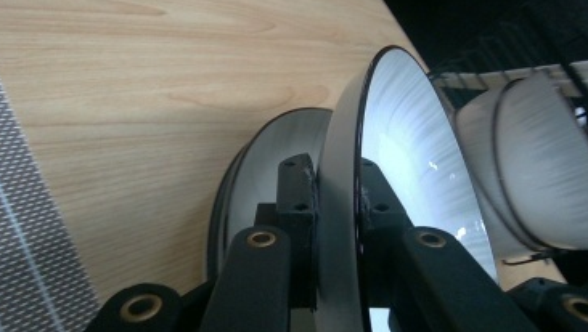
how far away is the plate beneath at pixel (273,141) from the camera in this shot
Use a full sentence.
Relative to the camera, the plate beneath at pixel (273,141) sits at a depth of 0.143 m.
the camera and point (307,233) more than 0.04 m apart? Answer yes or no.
yes
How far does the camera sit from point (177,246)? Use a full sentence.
From the viewpoint of this photo, point (177,246) is 0.142 m away.
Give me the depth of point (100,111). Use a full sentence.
Along the camera's viewing axis, point (100,111) is 0.150 m out.
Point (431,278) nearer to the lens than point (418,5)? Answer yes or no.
yes
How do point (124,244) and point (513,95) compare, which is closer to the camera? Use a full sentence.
Point (124,244) and point (513,95) differ in depth, and the closer of them is point (124,244).
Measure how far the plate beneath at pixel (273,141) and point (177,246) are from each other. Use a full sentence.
The distance separating the plate beneath at pixel (273,141) and point (177,246) is roughly 0.058 m.
